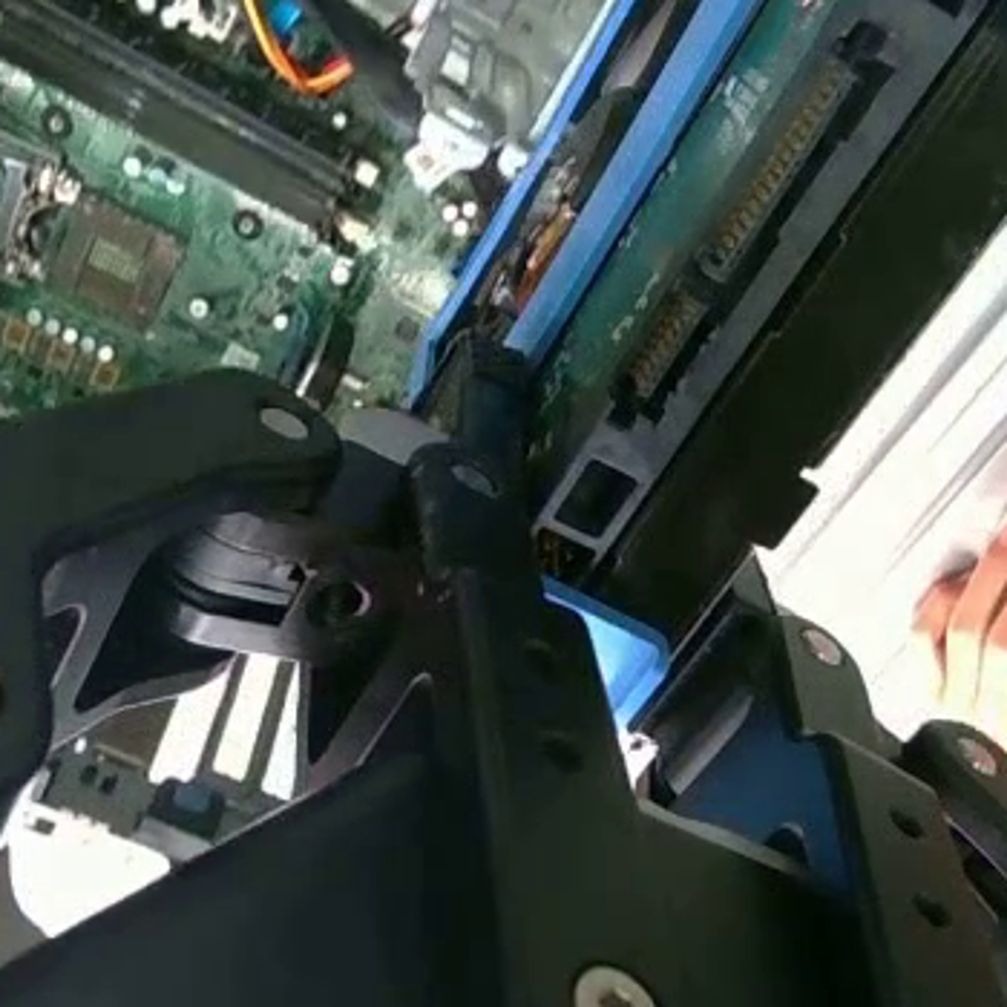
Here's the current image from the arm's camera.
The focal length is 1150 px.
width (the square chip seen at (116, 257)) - 1.6 inches
